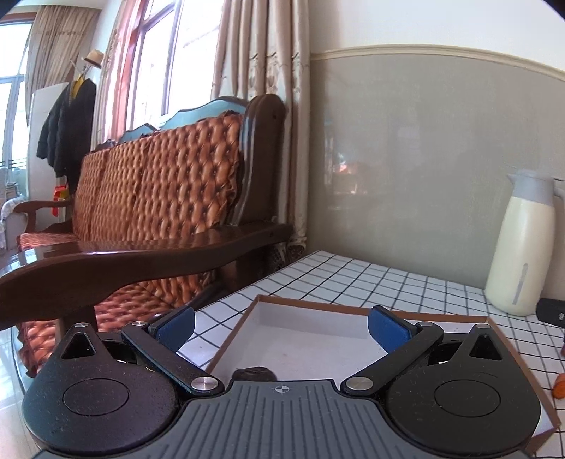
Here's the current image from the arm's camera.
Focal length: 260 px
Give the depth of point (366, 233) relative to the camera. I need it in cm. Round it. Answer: 66 cm
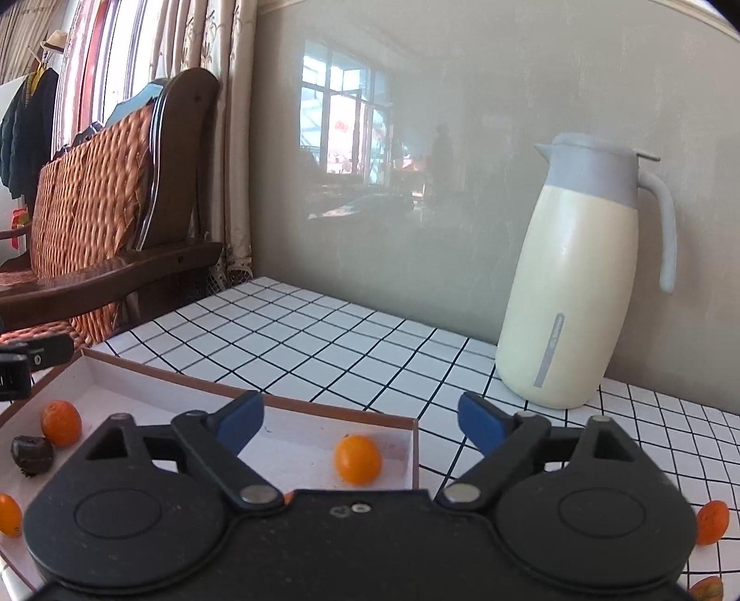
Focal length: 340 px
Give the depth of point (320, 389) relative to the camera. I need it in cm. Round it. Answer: 34 cm
